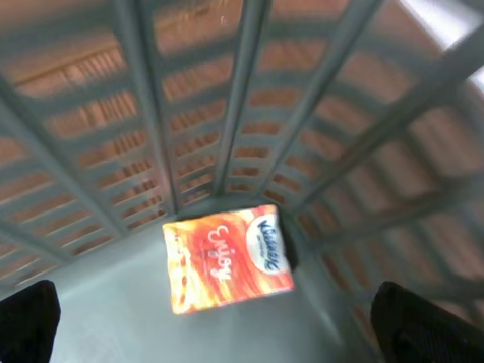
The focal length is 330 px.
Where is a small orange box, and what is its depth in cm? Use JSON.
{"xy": [227, 262], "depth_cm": 20.2}
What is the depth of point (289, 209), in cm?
22.1
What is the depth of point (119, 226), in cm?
19.4
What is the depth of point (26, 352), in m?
0.085
